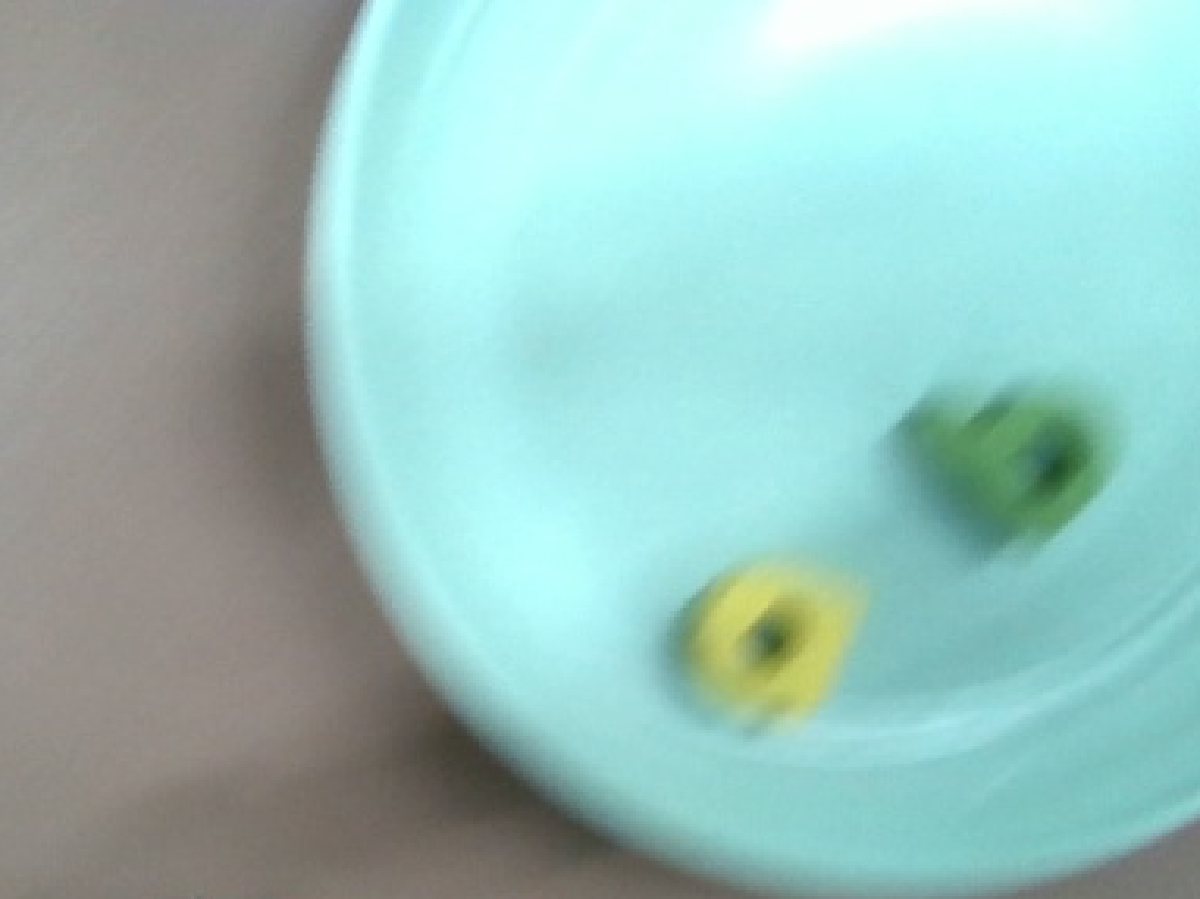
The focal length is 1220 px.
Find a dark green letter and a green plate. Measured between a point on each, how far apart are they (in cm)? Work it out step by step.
Dark green letter: pixel (1013, 458), depth: about 20.7 cm
Green plate: pixel (731, 161), depth: about 19.8 cm
Gap across the image: about 7.0 cm
Depth gap = 20.7 - 19.8 = 0.9 cm
Total distance = sqrt(gap across the image^2 + depth gap^2) = sqrt(7.0^2 + 0.9^2) = 7.1 cm
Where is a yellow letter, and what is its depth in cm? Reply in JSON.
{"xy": [769, 637], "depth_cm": 21.2}
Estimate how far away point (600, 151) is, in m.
0.195
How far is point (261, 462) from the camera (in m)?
0.207
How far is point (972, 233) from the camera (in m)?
0.204
